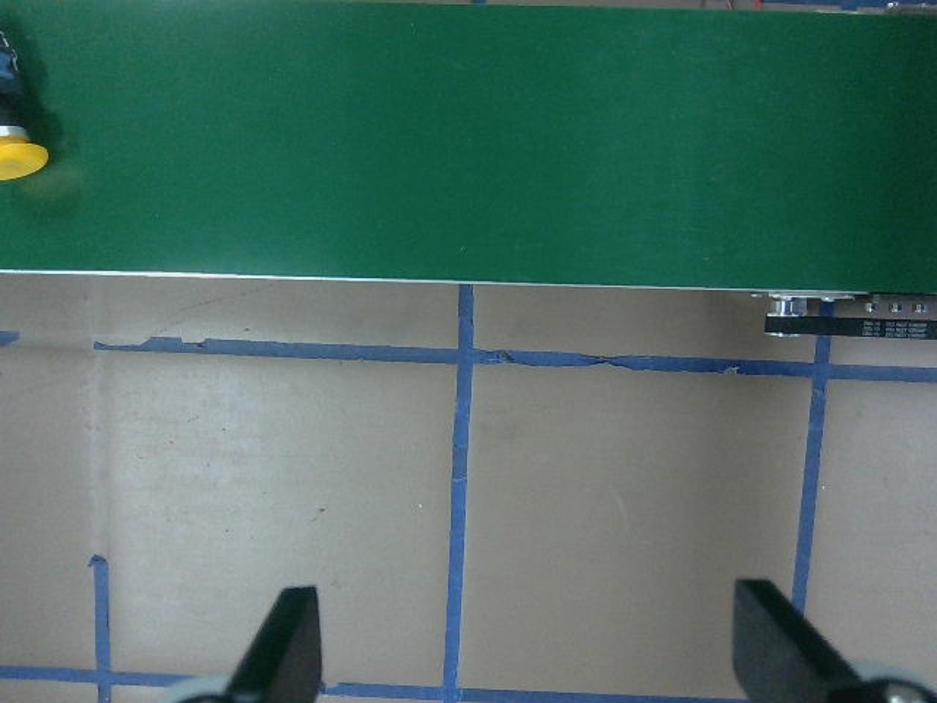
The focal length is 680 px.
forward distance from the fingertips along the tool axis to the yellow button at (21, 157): 21 cm
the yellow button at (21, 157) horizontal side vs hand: left
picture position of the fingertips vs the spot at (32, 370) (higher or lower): lower
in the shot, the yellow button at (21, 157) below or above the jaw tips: above
